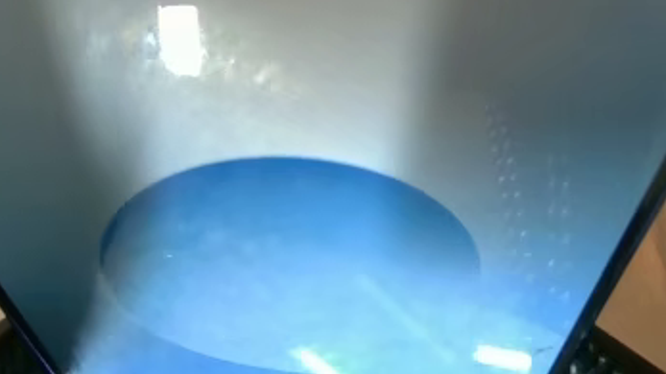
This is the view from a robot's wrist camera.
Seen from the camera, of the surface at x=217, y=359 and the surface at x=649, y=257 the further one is the surface at x=649, y=257.
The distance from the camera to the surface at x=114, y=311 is 3.2 inches.
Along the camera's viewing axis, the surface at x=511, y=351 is 3.3 inches out.
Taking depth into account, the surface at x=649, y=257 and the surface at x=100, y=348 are 8.8 inches apart.
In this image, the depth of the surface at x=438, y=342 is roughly 3.3 inches.
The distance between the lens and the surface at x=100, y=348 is 3.4 inches.
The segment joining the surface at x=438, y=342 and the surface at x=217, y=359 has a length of 1.2 inches.
